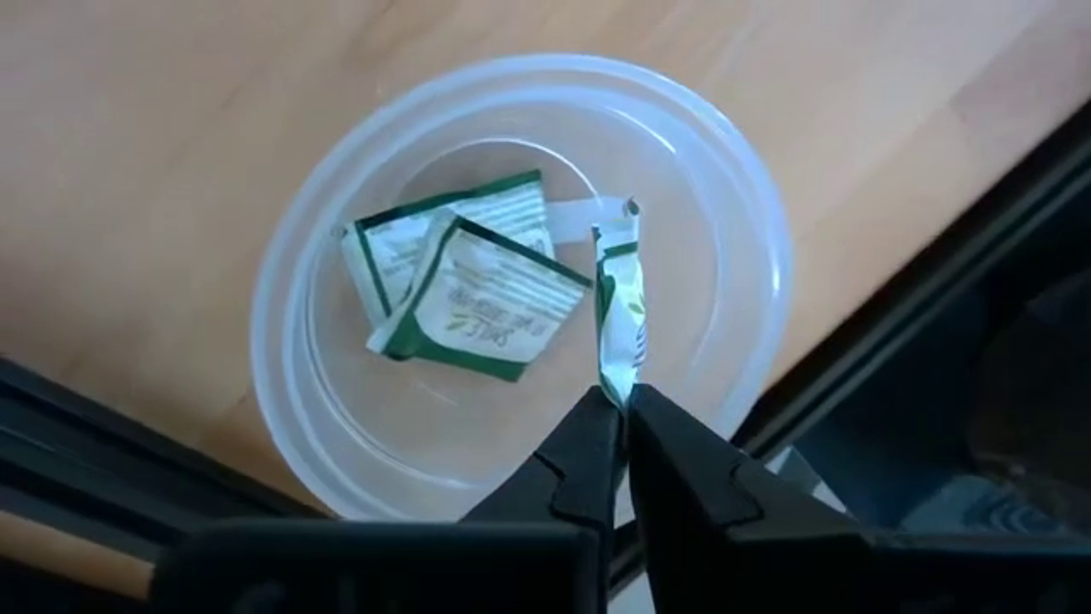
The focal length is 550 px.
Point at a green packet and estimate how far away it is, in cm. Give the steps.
Location: (479, 316)
Edges: (452, 364), (516, 243)
Size in the image = sqrt((516 - 452)^2 + (364 - 243)^2) = 137 px
Real size: about 3.6 cm
Depth = focal length * real size / size in the image = 550 * 3.6 / 137 = 14.5 cm
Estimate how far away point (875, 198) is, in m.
0.188
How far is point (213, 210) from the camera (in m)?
0.129
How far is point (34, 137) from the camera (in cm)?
11.3
